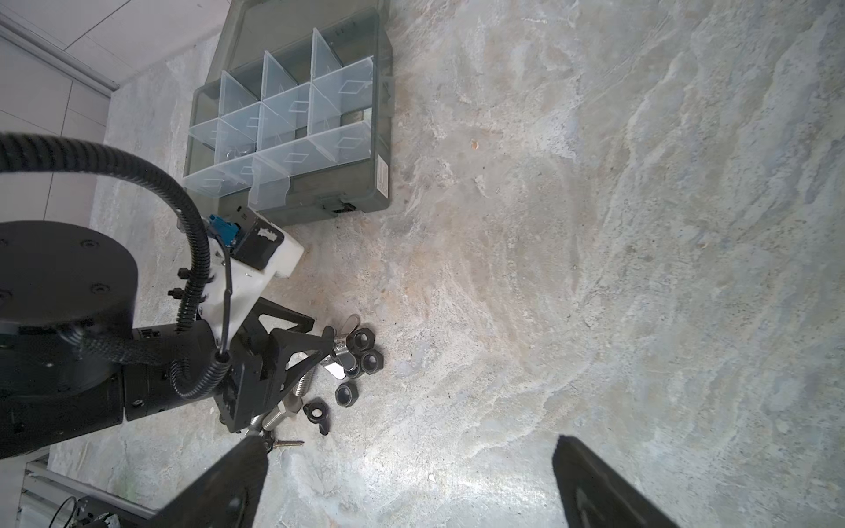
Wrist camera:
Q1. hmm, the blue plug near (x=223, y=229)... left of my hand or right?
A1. left

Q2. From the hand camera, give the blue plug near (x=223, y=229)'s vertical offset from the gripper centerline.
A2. up: 1 inch

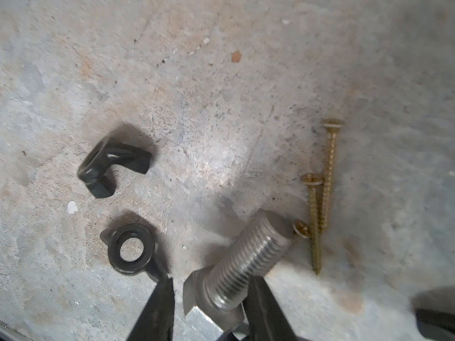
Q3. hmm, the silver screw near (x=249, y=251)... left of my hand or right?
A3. right

